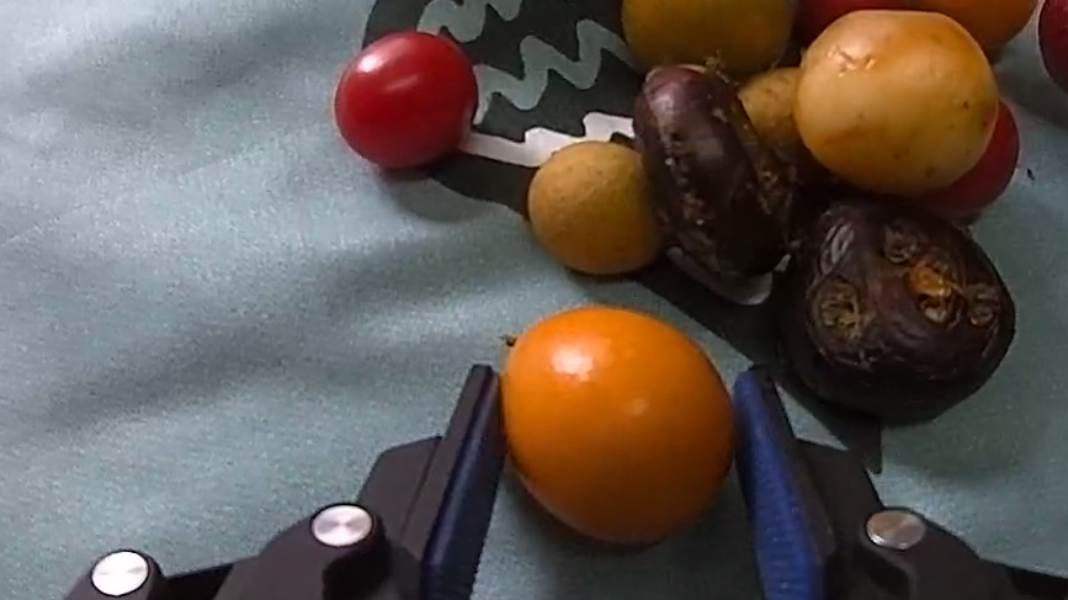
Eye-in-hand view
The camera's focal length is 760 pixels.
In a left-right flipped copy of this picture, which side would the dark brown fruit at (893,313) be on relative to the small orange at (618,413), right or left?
left
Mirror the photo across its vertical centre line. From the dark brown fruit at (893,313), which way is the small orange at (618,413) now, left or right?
right
